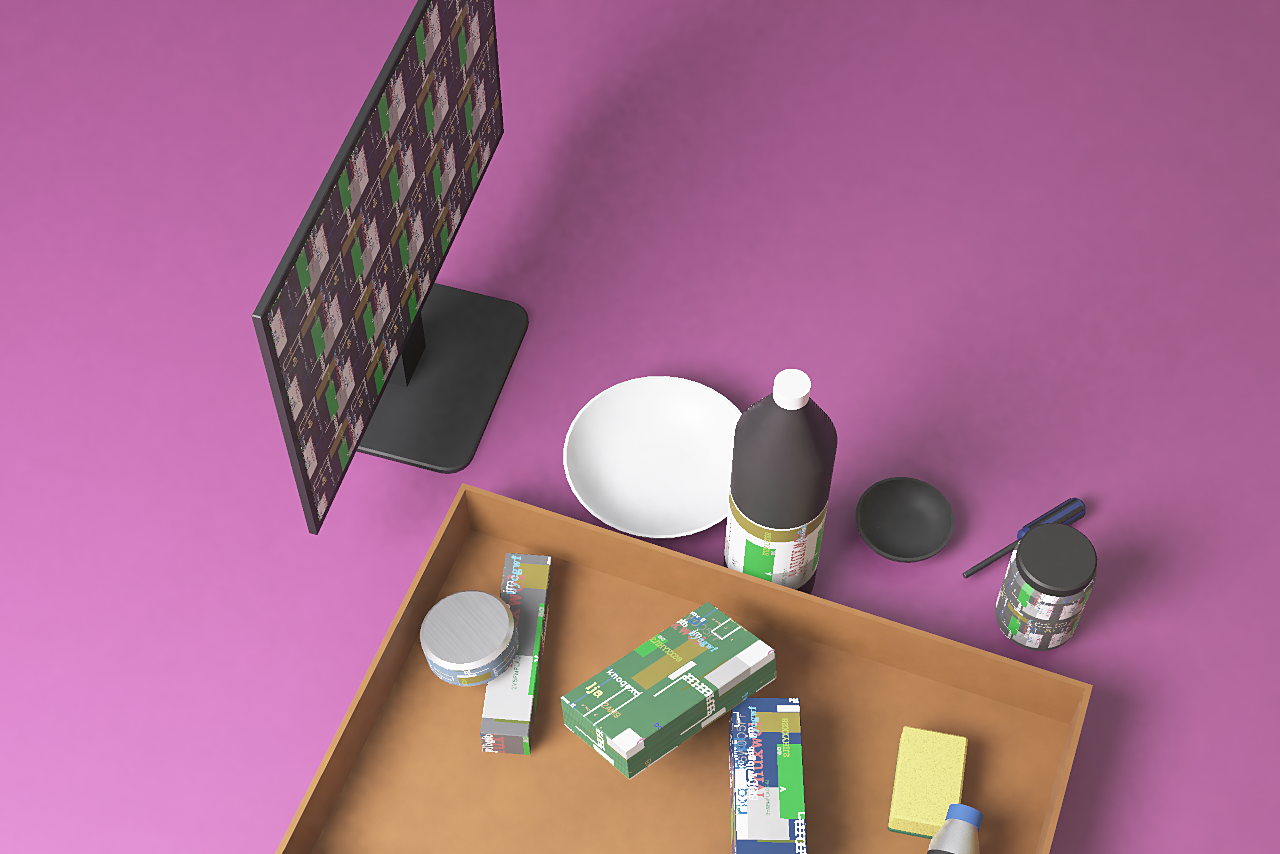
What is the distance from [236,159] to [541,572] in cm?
65.9

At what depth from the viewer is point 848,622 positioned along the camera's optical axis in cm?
170.5

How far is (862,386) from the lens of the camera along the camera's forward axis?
75.81 inches

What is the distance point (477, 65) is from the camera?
6.037ft

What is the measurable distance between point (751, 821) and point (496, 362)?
57.8 centimetres

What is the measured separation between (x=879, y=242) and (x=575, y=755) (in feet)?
2.229

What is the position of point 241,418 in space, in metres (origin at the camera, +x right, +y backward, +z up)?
(-0.401, -1.899, 0.009)

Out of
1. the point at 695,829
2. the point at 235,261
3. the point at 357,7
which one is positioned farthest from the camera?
the point at 357,7

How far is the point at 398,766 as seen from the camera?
5.519 feet

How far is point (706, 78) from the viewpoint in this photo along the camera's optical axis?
7.126 ft

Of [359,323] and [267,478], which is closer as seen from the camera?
[359,323]

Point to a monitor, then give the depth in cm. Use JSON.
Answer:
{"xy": [389, 269], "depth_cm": 172.7}

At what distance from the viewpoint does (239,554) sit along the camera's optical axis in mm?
1809

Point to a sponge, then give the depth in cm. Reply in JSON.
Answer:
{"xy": [926, 781], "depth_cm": 164.1}

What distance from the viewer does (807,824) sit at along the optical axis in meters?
1.653

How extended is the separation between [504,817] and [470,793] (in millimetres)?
38

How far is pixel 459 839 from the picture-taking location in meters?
1.644

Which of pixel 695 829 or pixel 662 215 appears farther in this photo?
pixel 662 215

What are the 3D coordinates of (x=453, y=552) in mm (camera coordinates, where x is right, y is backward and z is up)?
(-177, -1788, -119)
